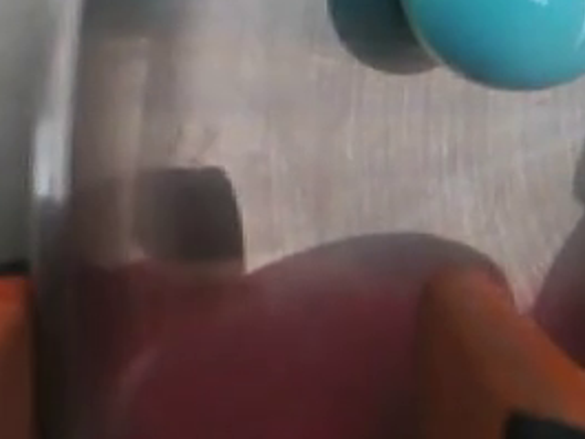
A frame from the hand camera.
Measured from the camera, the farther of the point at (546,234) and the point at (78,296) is the point at (546,234).
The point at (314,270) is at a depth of 6 inches.
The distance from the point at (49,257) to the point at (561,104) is 3 inches.
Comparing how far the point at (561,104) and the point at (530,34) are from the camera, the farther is the point at (561,104).
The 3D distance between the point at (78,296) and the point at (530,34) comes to 2 inches.
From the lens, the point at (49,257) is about 5 inches away.
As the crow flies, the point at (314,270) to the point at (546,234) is 2 inches.
